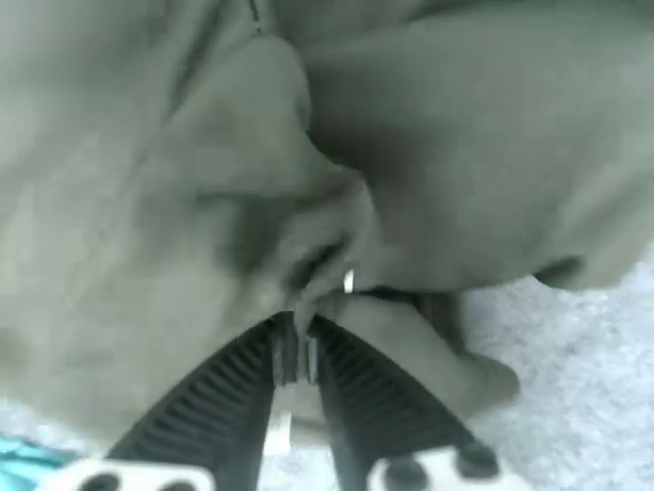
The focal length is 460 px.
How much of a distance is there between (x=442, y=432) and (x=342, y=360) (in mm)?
31

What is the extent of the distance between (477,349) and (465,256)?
5.1 centimetres

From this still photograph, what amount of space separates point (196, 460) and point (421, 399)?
44 mm

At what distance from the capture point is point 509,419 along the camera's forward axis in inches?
7.98

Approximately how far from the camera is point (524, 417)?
0.664 feet

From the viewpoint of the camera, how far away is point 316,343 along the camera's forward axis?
11.9 cm

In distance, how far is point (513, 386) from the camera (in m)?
0.19

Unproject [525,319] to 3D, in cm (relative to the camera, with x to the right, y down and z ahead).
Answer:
(7.9, 2.9, 18.2)

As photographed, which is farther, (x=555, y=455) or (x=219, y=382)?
(x=555, y=455)

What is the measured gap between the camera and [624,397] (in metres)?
0.20

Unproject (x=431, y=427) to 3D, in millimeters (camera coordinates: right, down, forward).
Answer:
(20, 33, 86)

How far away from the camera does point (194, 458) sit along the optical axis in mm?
79

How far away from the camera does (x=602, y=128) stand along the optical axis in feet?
0.46

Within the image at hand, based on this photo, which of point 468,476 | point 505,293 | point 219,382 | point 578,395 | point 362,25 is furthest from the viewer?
point 578,395

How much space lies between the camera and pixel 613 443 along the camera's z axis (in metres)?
0.21

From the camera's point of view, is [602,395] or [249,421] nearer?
[249,421]

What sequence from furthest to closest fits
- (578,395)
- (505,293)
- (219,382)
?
(578,395)
(505,293)
(219,382)

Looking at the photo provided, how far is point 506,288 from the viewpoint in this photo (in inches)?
6.95

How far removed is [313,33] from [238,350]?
0.10 metres

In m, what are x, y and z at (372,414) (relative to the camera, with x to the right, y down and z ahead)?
(0.009, 0.033, 0.090)

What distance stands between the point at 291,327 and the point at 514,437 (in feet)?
0.45
